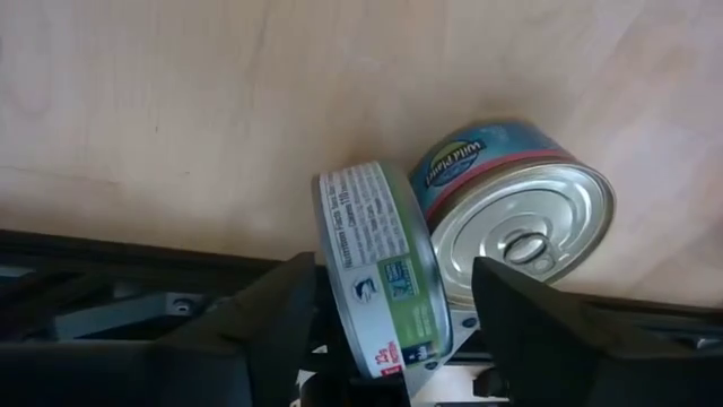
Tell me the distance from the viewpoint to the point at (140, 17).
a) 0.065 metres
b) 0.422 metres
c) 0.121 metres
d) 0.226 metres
c
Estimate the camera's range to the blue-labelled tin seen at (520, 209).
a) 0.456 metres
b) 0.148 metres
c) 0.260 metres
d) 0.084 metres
b
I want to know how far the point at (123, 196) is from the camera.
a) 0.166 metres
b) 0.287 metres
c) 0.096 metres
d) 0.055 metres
a
